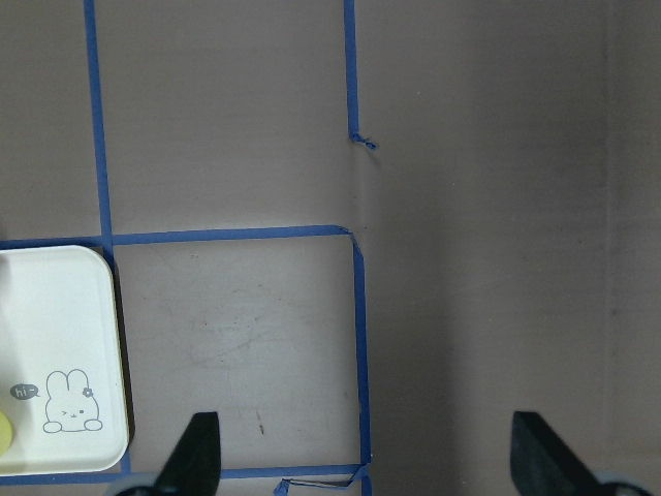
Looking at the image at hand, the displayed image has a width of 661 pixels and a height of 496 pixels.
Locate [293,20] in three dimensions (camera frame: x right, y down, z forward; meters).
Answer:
(-0.036, -0.211, 0.440)

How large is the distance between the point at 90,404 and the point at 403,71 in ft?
1.44

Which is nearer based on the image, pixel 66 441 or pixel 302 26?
pixel 302 26

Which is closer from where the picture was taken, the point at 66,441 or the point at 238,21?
the point at 238,21

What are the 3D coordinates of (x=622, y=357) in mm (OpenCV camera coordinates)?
(282, 104, 467)

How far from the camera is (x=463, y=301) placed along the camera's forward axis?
1.517ft

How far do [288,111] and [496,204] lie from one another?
21.4 centimetres

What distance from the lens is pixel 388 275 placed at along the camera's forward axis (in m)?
0.46

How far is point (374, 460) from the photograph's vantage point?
18.77 inches

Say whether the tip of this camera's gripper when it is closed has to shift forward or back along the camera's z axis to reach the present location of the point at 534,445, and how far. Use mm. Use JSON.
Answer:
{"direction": "back", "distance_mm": 31}

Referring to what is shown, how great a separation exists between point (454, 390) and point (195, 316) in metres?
0.26

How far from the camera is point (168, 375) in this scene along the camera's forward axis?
1.543 ft

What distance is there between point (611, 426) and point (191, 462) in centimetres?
48.8

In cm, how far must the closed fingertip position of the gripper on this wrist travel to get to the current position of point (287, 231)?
31.1

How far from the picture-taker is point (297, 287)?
0.46m

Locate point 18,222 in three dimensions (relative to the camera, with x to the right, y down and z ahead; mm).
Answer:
(-302, -26, 458)

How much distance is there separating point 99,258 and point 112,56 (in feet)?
0.62

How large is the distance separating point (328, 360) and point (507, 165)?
252 millimetres

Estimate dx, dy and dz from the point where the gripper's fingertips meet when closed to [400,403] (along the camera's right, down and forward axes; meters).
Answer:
(0.054, 0.094, 0.311)

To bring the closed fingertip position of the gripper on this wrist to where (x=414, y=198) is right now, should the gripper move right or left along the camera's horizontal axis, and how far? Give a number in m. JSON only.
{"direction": "right", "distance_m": 0.065}

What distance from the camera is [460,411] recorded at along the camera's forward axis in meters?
0.47

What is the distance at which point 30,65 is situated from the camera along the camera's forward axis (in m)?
0.45

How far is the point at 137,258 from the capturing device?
460 millimetres

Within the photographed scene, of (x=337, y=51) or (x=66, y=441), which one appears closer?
(x=337, y=51)

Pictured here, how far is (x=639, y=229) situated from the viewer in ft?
1.50
